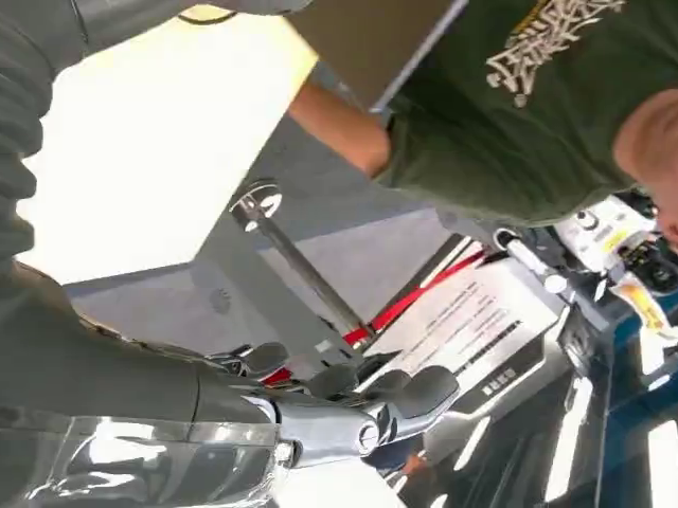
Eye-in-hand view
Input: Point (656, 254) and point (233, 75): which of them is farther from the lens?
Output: point (656, 254)
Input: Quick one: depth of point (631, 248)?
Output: 1799 mm
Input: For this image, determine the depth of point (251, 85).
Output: 512 mm
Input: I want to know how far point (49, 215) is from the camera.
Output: 451 mm
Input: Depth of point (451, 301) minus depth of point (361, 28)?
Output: 7312 mm
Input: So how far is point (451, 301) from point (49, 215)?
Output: 7448 mm
